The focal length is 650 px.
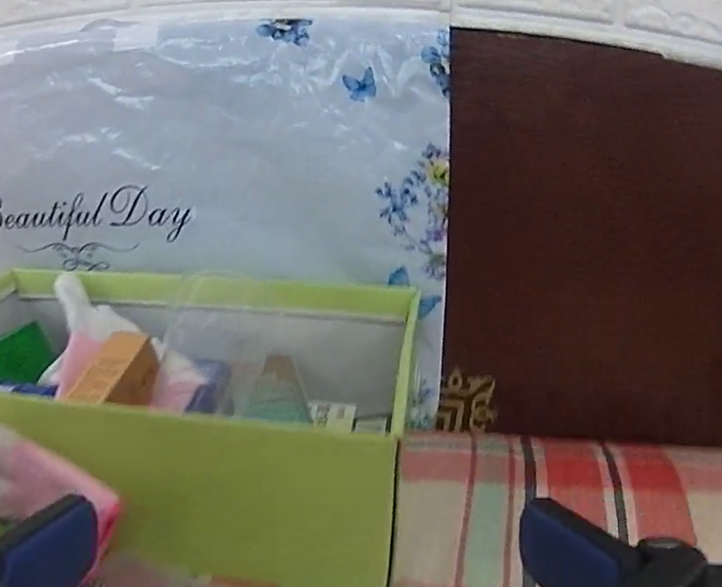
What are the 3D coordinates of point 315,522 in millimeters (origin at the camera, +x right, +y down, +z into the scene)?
(-17, 92, 254)

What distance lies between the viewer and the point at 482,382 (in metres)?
0.40

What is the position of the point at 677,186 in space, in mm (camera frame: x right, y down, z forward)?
(185, -65, 353)

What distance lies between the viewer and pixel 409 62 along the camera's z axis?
352 mm

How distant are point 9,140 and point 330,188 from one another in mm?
223

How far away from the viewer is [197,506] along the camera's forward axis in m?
0.26

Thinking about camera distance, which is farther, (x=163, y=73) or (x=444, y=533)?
(x=163, y=73)

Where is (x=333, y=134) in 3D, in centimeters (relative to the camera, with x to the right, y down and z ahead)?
(-1.5, -9.1, 36.9)

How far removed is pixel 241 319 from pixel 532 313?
17.5 centimetres

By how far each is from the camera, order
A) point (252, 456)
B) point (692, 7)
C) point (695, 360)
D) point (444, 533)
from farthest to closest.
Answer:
point (695, 360), point (692, 7), point (444, 533), point (252, 456)

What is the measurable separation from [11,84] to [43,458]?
0.27 m

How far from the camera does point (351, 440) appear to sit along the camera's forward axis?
238 millimetres

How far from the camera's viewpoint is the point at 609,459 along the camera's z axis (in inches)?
14.48

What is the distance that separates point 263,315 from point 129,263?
99 mm

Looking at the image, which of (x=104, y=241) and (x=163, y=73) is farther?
(x=104, y=241)

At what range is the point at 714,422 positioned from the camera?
0.39 meters

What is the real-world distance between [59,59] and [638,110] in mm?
353

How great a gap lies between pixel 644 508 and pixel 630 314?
0.12 meters

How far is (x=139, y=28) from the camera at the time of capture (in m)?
0.37

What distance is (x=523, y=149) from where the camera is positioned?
36.0 cm

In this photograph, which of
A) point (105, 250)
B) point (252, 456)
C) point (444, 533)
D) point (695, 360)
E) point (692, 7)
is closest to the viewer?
point (252, 456)

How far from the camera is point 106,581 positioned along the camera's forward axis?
0.26m

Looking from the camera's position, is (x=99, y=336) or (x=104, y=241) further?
(x=104, y=241)
